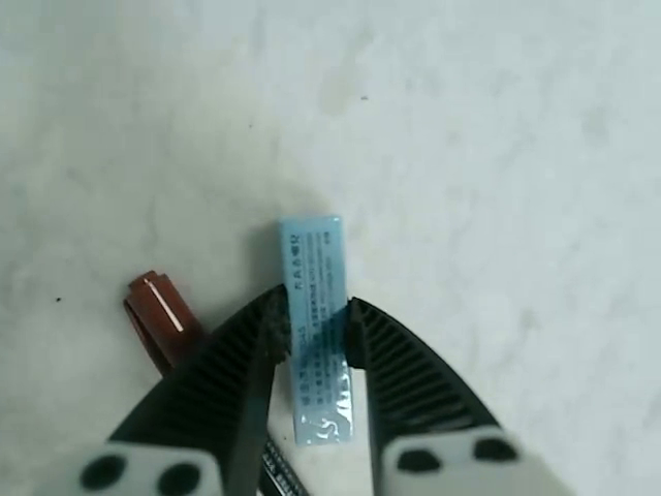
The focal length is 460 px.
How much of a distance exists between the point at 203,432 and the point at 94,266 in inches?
2.75

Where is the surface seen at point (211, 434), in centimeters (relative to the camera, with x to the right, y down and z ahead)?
(-2.3, 3.4, 8.4)

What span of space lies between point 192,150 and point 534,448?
0.138 m

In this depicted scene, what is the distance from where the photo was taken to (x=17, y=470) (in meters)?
0.132

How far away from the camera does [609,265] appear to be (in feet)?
0.478

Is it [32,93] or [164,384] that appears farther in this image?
[32,93]

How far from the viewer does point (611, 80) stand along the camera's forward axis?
0.143m

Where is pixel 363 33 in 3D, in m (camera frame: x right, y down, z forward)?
(0.007, -0.062, 0.135)

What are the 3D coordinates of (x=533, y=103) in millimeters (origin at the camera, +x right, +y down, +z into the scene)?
(58, -44, 141)

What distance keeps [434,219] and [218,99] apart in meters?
0.071

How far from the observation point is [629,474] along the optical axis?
150mm

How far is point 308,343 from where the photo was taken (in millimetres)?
124

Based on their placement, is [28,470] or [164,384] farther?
[28,470]

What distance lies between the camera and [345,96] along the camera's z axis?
13.5 centimetres

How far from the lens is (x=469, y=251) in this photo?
0.141 metres

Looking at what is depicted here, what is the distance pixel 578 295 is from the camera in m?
0.145

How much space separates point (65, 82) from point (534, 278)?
5.76 inches

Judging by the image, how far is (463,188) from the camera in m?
0.140

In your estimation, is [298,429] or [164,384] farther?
[298,429]

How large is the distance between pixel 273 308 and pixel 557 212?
0.299ft

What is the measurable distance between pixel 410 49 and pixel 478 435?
0.106 meters
